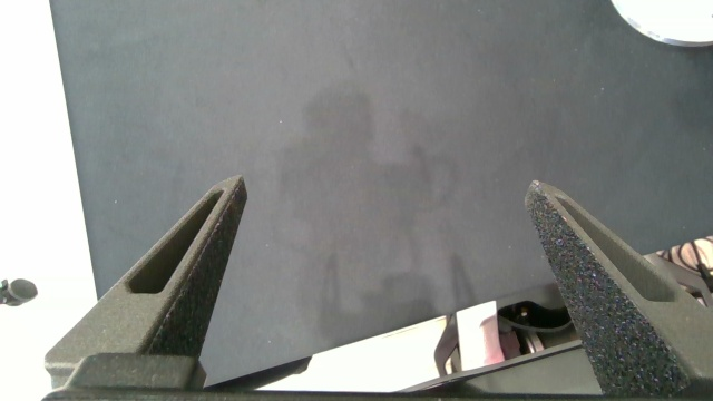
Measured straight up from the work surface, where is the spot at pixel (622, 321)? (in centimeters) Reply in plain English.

The spot at pixel (622, 321) is 23.4 centimetres above the work surface.

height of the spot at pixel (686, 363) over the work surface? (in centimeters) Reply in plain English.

The spot at pixel (686, 363) is 24.8 centimetres above the work surface.

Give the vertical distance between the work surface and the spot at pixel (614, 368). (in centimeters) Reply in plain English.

Relative to the work surface, the height of the spot at pixel (614, 368) is 22.9 centimetres.

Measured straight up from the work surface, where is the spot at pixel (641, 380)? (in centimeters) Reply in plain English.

The spot at pixel (641, 380) is 23.8 centimetres above the work surface.

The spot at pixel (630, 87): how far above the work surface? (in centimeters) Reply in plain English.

Relative to the work surface, the height of the spot at pixel (630, 87) is 0.0 centimetres.

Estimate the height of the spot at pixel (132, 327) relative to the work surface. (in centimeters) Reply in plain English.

Relative to the work surface, the height of the spot at pixel (132, 327) is 25.4 centimetres.

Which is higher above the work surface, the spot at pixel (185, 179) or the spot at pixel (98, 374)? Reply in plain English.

Of the spot at pixel (185, 179) and the spot at pixel (98, 374), the spot at pixel (98, 374) is higher.

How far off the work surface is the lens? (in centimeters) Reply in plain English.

The camera is 32.0 centimetres above the work surface.

